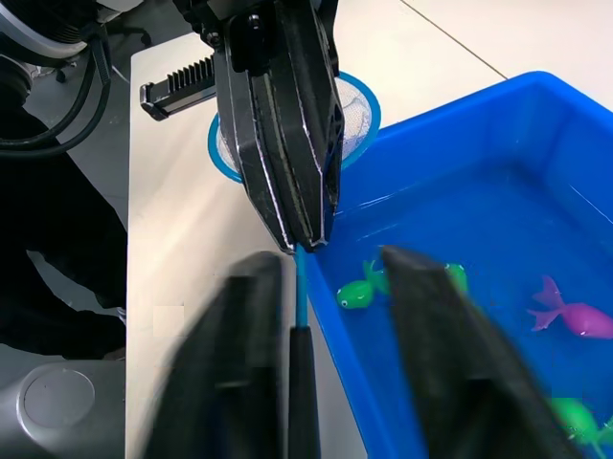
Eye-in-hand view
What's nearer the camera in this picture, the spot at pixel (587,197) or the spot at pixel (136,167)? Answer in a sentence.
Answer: For the spot at pixel (587,197) versus the spot at pixel (136,167), closer to the camera is the spot at pixel (587,197).
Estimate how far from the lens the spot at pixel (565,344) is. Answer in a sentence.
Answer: In this image, the depth of the spot at pixel (565,344) is roughly 201 mm.
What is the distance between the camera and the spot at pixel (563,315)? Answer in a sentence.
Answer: The spot at pixel (563,315) lies at roughly 210 mm from the camera.
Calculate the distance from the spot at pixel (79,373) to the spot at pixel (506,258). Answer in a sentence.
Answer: In the real scene, the spot at pixel (79,373) and the spot at pixel (506,258) are separated by 369 mm, point to point.
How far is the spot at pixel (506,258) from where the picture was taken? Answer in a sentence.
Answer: The distance between the lens and the spot at pixel (506,258) is 240 mm.
